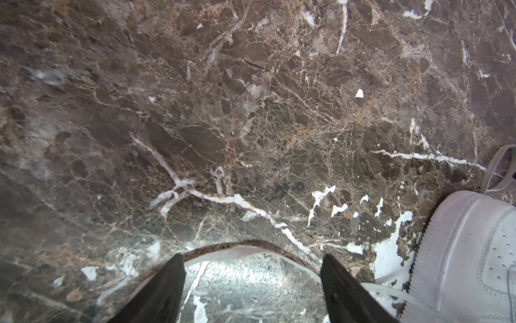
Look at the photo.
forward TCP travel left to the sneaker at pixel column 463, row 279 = 4.9 centimetres
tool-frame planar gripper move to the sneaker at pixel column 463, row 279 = right by 21.6 centimetres, down by 9.4 centimetres
